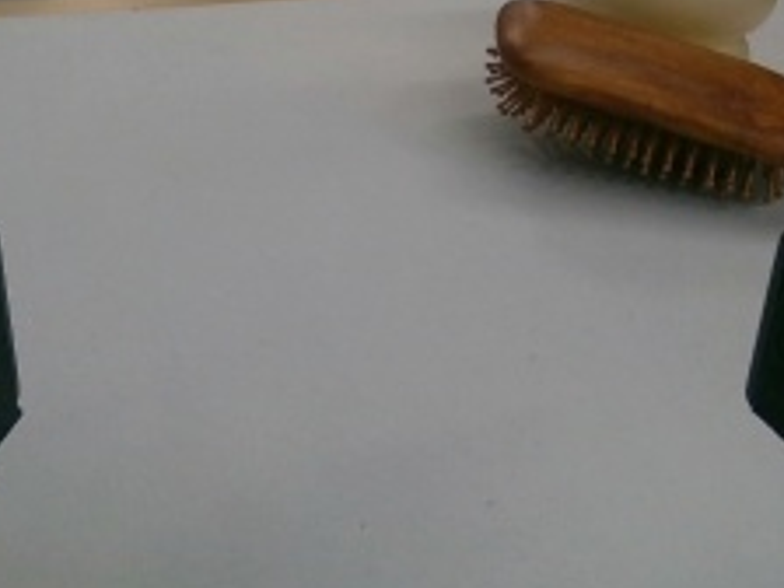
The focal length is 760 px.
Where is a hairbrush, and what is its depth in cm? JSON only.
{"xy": [670, 110], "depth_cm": 26.5}
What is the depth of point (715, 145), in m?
0.274
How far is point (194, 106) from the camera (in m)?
0.332
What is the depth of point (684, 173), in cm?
29.0
